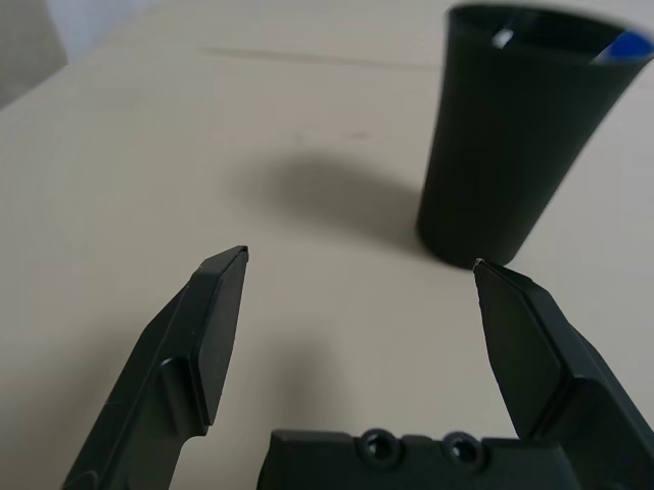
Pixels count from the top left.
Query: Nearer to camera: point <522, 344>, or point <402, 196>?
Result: point <522, 344>
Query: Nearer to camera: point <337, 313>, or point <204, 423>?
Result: point <204, 423>
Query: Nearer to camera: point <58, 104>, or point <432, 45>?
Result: point <58, 104>
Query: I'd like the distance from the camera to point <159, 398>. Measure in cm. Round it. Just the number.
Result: 8
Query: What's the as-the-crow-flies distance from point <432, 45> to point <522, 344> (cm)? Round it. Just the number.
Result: 43
